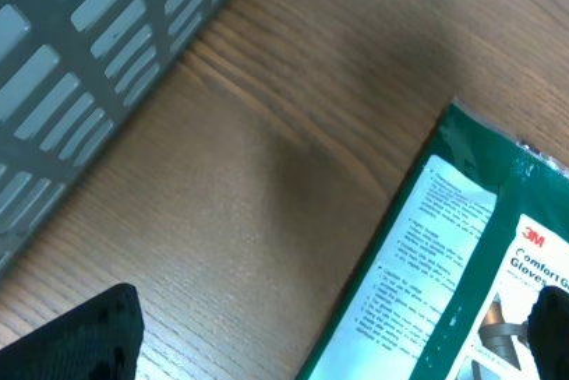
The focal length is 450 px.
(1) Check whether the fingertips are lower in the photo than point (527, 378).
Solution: No.
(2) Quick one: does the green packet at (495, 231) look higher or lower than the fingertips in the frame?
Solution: Higher.
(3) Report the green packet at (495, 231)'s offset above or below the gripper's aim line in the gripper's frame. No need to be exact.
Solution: Down 10 centimeters.
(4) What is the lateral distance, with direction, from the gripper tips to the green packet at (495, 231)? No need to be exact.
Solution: Right 10 centimeters.
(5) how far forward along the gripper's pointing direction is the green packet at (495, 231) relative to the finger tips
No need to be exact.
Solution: 16 centimeters.
